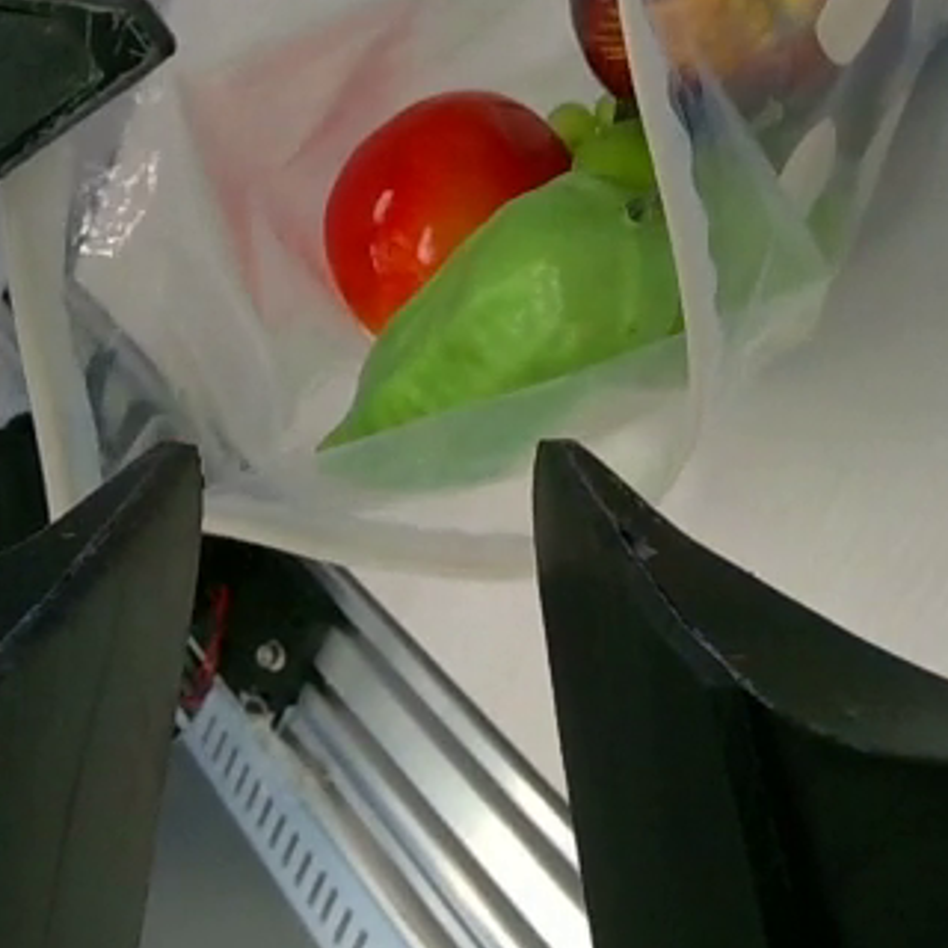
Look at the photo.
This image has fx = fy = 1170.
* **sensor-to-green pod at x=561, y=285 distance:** 9 inches
